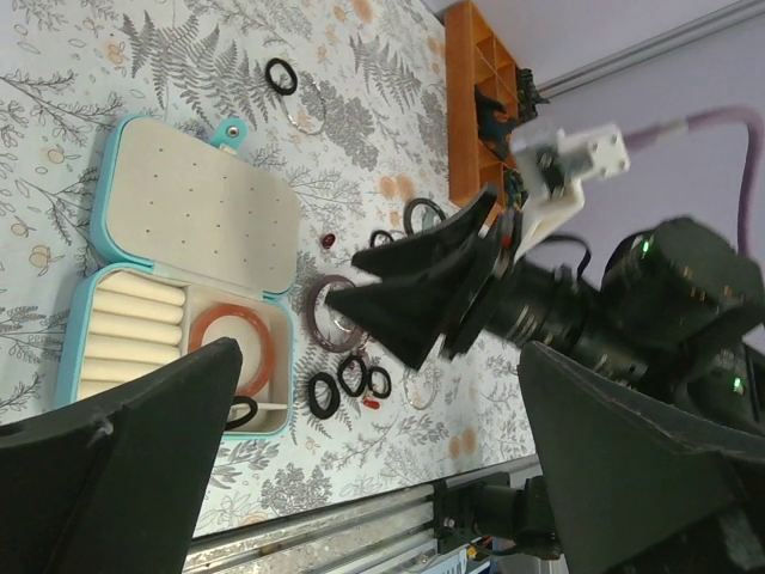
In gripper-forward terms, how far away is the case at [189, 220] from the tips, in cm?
Approx. 17.4 cm

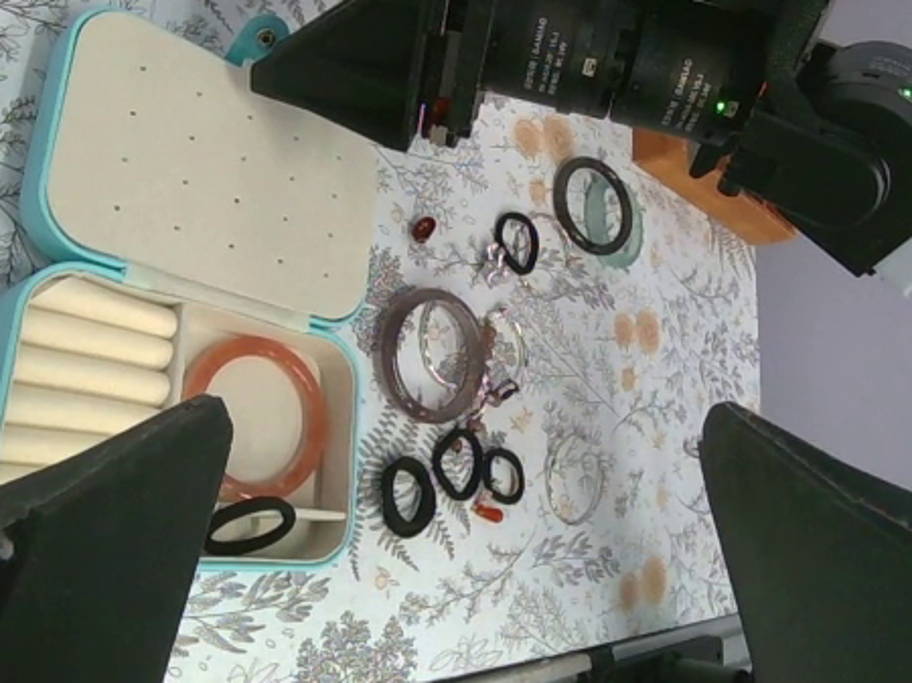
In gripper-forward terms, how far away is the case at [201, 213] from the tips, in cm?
Approx. 16.7 cm

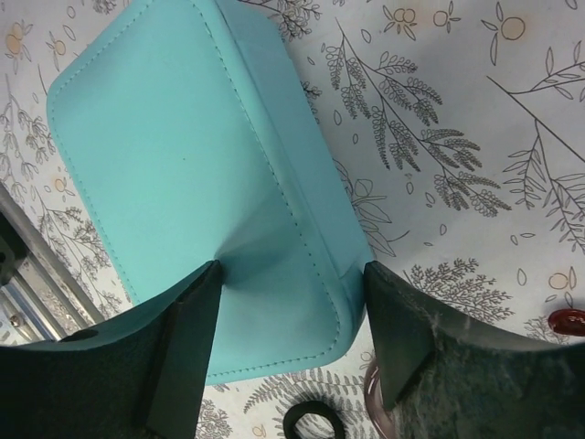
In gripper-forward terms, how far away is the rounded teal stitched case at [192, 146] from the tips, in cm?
Approx. 2.7 cm

